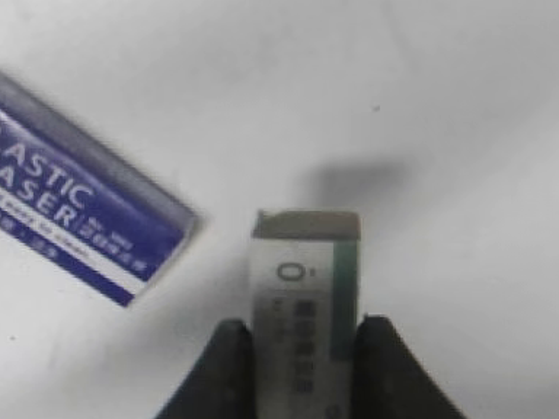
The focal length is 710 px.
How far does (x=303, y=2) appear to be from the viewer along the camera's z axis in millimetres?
119

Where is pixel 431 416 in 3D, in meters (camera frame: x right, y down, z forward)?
(0.019, 0.025, 0.086)

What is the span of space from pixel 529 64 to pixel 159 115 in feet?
0.214

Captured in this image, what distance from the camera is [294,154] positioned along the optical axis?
132 millimetres

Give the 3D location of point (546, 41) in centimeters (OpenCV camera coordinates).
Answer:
(4.5, -2.8, 12.0)

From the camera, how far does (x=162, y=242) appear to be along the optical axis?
0.131 metres

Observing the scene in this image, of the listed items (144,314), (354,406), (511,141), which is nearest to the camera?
(354,406)

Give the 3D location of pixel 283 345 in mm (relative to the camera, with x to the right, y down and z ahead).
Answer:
(1, 21, 110)

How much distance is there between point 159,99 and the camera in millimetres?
128

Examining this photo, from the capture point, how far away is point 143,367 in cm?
15.6

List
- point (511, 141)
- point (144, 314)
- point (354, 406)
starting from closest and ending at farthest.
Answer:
point (354, 406) → point (511, 141) → point (144, 314)

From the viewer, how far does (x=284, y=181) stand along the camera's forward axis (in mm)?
134

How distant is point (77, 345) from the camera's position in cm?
15.4

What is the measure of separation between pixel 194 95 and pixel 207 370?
0.052m

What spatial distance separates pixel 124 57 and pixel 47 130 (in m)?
0.018

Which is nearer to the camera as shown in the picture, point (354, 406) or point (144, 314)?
point (354, 406)

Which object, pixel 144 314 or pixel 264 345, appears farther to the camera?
pixel 144 314

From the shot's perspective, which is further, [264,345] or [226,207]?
[226,207]

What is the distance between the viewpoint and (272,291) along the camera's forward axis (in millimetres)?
107

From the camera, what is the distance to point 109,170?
130 mm

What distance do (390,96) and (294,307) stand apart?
0.043m

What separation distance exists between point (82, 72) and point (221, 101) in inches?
0.96

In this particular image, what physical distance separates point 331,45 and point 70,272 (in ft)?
0.207
